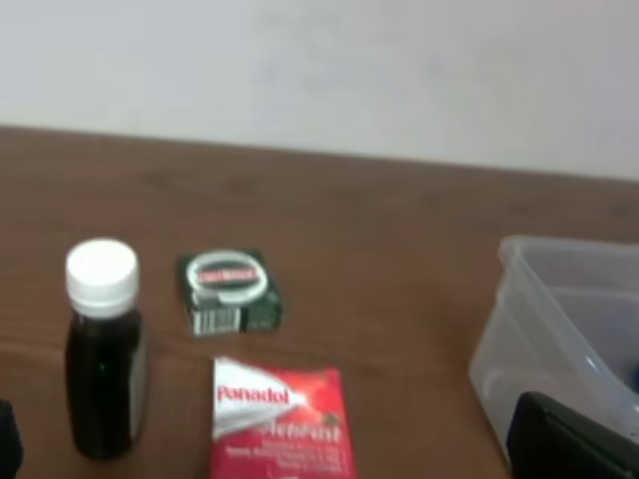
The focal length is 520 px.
If you want to line up with the container near (567, 334), is it a left or a right move?
Answer:
right
In a straight line, how far is the bottle near (103, 348) from the fingertips in cm? Roughly is fine. Digits only.
Answer:
14
Shift the hand to face the packet near (280, 441): how much over and up or down in cm? Roughly is fine. Digits only. Count right and down as positive.
Answer:
(+1, +12)
Must the end effector translate rightward to align with the green package near (227, 292)?
Answer:
No
What is the forward (approach-axis) distance from the jaw tips to the packet near (280, 441) in cm? Roughly is fine. Digits only.
Answer:
11
